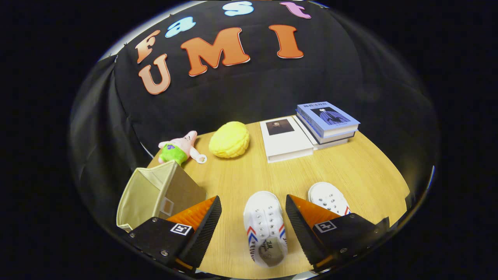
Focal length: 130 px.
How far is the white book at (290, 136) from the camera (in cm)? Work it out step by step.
Actual span ~ 16.9 cm
Edges: (263, 142), (305, 134)
Apparent span = sqrt((305 - 263)**2 + (142 - 134)**2) = 43 px
Distance from the camera = focal length * actual span / apparent span = 130 * 16.9 / 43 = 51.1 cm
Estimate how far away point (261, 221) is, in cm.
21.9
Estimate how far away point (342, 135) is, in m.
0.373
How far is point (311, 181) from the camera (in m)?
0.321
